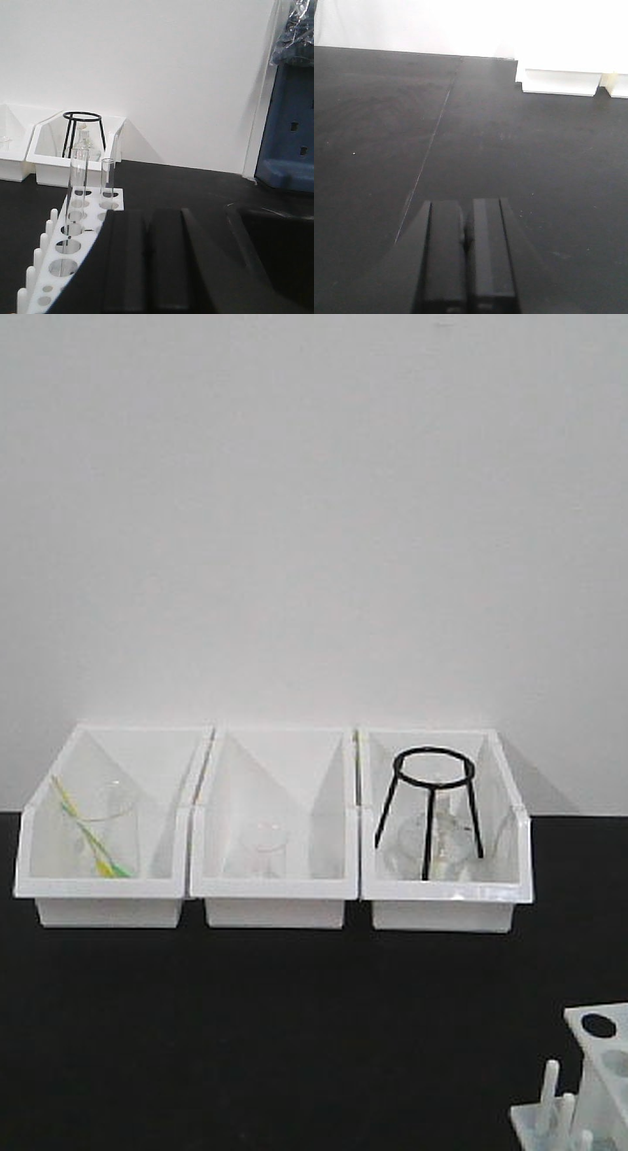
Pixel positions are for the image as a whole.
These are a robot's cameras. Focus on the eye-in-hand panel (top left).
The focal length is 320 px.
- closer one (the white rack at 70,251, the spot at pixel 189,19): The white rack at 70,251.
- camera range to the spot at pixel 232,156: 82.9 centimeters.
- the spot at pixel 8,214 distance to camera: 51.9 centimeters.
